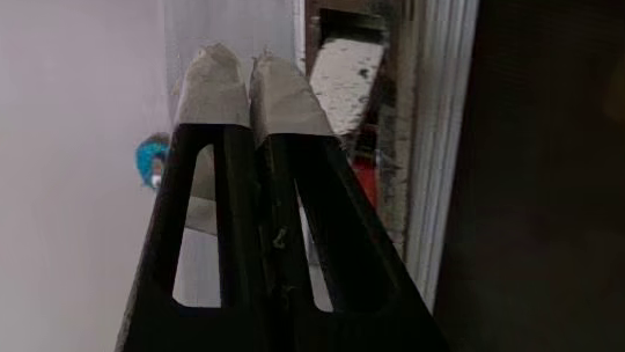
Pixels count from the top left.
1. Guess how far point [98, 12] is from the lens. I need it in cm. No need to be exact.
47 cm
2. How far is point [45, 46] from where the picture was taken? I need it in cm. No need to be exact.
51 cm
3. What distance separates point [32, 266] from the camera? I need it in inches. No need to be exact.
27 in
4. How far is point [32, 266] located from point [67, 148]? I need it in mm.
177 mm
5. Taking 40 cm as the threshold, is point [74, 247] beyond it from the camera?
yes
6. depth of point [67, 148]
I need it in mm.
562 mm
